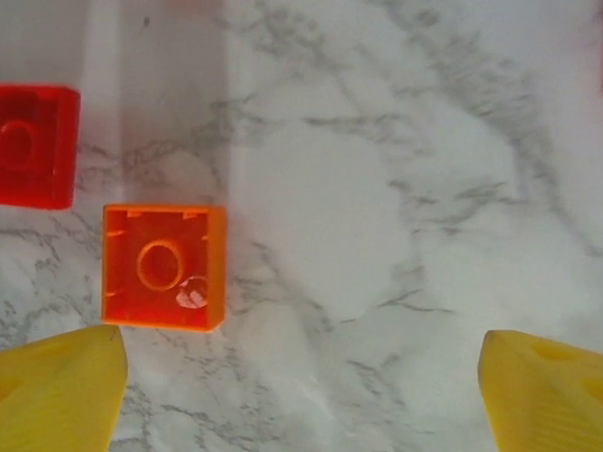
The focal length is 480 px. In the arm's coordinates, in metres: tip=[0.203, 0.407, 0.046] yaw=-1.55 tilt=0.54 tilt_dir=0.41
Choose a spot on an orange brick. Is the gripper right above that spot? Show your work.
Orange brick: at (162, 251)
Spot straight below the gripper: (331, 314)
Offset right in the picture ~ -0.044 m
Offset up in the picture ~ 0.017 m
Picture right, in the arm's axes = (cos(yaw), sin(yaw)) = (cos(-1.55), sin(-1.55)) = (0.021, -1.000)
Picture up, in the arm's axes = (-sin(yaw), cos(yaw)) = (1.000, 0.021)
Move = offset right * picture right + offset up * picture up = -0.044 * (0.021, -1.000) + 0.017 * (1.000, 0.021) = (0.016, 0.044) m
New position = tip + move = (0.203, 0.407) + (0.016, 0.044) = (0.219, 0.451) m
Length of the move = sqrt(0.016**2 + 0.044**2) = 0.047 m
Lined up (within 0.02 m)? 0.047 >= 0.02, so no
